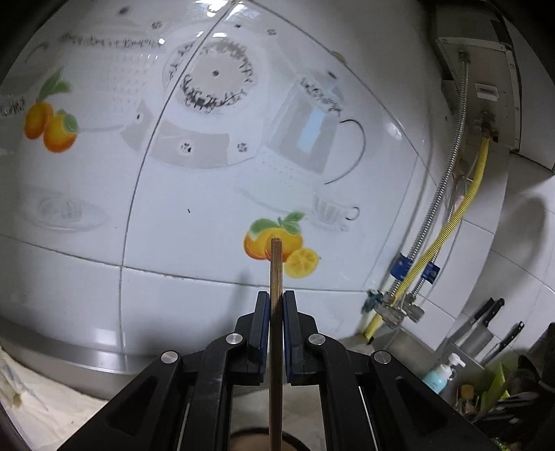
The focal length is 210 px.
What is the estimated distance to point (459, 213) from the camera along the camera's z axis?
290 mm

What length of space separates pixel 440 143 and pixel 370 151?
0.255 metres

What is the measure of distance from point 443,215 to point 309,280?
0.440 m

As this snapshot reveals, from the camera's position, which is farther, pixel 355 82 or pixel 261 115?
pixel 355 82

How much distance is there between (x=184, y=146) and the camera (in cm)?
12.9

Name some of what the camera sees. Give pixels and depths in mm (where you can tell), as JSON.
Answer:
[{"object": "green rack", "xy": [496, 385]}, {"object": "tiled wall", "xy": [208, 208], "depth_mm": 158}, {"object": "black holder", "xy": [250, 438]}, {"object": "wooden chopstick", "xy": [276, 274]}, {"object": "blue soap bottle", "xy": [441, 375]}]

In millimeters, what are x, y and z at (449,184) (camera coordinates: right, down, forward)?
(427, -140, 392)

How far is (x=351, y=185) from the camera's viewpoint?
0.731ft

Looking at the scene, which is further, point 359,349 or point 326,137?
point 359,349

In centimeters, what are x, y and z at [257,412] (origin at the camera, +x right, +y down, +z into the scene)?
(-3.2, 26.1, 24.7)

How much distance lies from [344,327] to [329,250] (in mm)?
197

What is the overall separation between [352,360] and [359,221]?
0.210 metres

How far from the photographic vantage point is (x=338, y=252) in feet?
0.842

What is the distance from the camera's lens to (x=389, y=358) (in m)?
0.064

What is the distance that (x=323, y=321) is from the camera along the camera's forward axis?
309 mm

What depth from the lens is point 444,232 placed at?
31.3 centimetres

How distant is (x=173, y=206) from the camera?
0.469 ft

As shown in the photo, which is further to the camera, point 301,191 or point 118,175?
point 301,191
